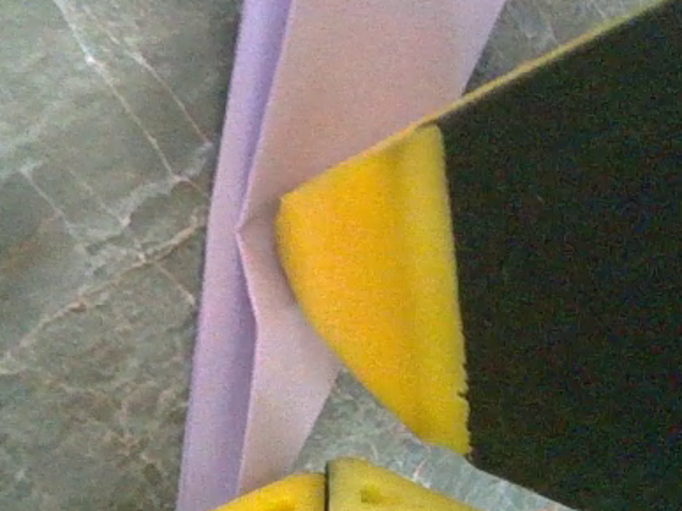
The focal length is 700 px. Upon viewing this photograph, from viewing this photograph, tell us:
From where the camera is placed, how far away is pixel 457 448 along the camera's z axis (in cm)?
7.2

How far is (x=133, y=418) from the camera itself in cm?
8.9

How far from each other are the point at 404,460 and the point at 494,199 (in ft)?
0.209

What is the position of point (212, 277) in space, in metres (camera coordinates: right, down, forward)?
(-0.017, 0.003, 0.094)

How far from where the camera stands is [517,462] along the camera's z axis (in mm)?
69

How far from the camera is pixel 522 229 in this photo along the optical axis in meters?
0.061

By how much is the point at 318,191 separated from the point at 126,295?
0.029m

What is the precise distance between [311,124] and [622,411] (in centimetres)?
5.8

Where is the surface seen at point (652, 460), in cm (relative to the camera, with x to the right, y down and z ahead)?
(2.8, 1.8, 6.2)

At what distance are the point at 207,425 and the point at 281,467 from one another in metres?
0.014

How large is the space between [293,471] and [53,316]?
4.1cm

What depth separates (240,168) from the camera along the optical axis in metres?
0.096

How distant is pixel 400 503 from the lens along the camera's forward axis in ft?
0.262

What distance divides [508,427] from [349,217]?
0.089ft

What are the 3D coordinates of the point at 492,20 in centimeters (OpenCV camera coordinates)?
(2.6, -4.1, 12.0)

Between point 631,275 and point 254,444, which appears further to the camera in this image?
point 254,444

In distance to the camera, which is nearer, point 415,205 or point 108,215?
point 415,205

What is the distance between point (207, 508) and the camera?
0.095 m

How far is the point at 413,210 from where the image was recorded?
6.6cm

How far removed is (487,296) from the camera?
65 millimetres
